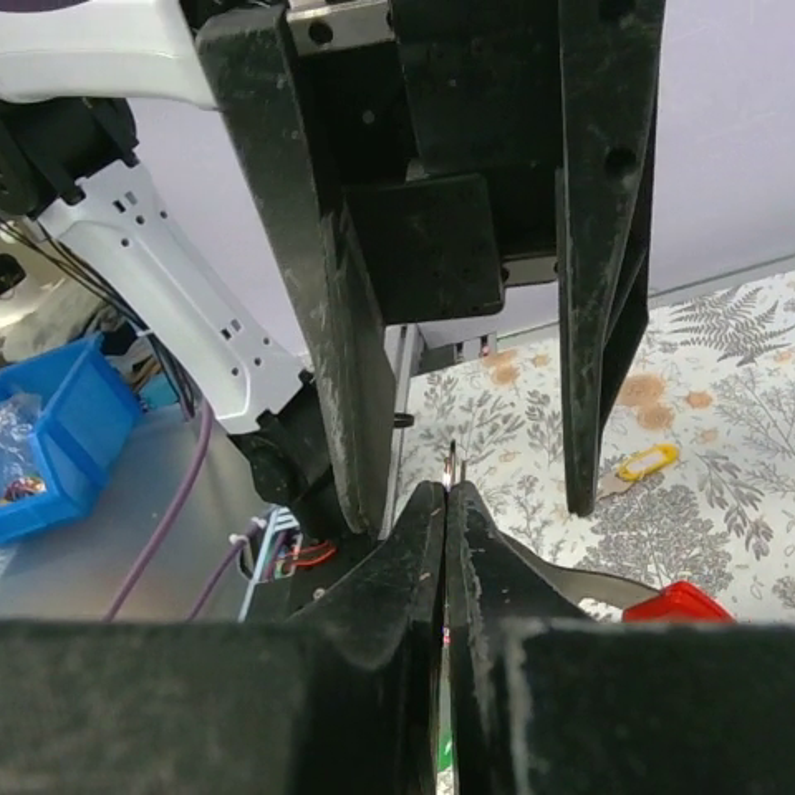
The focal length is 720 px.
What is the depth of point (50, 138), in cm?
41.6
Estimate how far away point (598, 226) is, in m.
0.165
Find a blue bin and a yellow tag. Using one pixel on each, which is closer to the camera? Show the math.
Blue bin: at (90, 414), depth ≈ 83.3 cm
Yellow tag: at (646, 462), depth ≈ 56.2 cm
Depths: 56.2 < 83.3
Answer: yellow tag
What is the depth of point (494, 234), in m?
0.199
